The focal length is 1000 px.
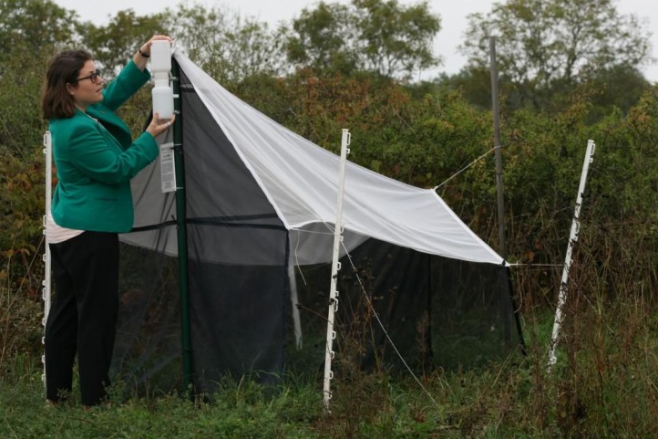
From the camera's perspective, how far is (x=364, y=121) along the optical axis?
10313 millimetres

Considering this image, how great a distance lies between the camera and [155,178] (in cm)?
605

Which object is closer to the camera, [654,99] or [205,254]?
[205,254]

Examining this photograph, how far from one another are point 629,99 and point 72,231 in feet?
135

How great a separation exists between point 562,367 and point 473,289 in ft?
4.56

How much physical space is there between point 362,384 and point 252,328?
3.45 feet

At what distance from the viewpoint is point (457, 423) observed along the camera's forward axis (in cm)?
500

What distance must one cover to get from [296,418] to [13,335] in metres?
2.79

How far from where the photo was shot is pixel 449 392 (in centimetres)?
572

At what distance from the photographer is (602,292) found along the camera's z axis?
6.16 meters

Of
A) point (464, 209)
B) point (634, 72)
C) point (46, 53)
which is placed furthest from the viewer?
point (634, 72)

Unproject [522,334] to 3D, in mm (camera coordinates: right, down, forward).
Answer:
(1282, 760, 6631)

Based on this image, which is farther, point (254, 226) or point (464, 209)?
point (464, 209)

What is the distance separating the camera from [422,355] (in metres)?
6.18

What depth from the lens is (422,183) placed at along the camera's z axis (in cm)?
962

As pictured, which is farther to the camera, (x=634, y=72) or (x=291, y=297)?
(x=634, y=72)

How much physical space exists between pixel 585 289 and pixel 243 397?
6.15 ft

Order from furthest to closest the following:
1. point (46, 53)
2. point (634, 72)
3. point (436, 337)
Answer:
point (634, 72) → point (46, 53) → point (436, 337)

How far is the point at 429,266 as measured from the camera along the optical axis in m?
6.27

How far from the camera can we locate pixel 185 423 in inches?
195

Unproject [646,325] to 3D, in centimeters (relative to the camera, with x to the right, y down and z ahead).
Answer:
(171, 57, 540)

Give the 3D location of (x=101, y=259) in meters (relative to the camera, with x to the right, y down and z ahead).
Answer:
(-1.22, 0.22, 5.41)

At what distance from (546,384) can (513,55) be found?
42.5 m
